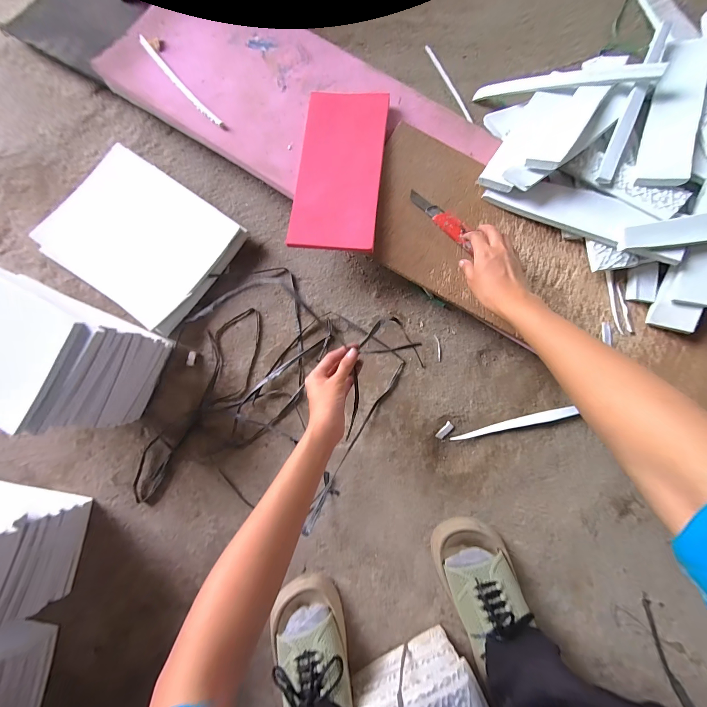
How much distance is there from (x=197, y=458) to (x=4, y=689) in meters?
0.34

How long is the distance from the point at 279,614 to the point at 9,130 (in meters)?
0.97

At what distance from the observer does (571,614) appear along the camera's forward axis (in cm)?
44.7

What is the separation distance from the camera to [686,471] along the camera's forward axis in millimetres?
178

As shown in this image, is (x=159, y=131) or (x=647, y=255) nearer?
(x=647, y=255)

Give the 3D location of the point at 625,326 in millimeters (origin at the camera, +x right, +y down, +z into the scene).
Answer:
(397, -40, 440)

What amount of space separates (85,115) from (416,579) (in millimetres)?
999

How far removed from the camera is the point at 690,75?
43.9 centimetres

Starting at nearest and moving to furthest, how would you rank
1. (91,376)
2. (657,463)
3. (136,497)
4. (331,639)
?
(657,463), (91,376), (331,639), (136,497)

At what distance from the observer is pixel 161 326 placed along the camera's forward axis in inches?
19.20

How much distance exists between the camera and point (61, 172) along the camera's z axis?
1.839ft

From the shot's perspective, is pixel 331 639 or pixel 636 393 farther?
pixel 331 639

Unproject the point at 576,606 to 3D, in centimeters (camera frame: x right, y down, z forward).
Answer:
(33.3, 37.7, 45.1)

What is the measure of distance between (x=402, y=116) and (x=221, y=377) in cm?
53.1

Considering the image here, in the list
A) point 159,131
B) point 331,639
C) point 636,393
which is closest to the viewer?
point 636,393

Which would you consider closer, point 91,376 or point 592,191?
point 91,376

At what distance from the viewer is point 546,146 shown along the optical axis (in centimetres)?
43.2

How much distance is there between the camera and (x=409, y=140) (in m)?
0.49

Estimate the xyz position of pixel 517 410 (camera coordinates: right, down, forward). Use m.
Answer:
(0.268, 0.093, 0.492)

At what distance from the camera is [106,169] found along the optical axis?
0.52 m

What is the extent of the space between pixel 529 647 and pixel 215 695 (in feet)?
1.02

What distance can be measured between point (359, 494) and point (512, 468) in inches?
9.64

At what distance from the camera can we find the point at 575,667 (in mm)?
436
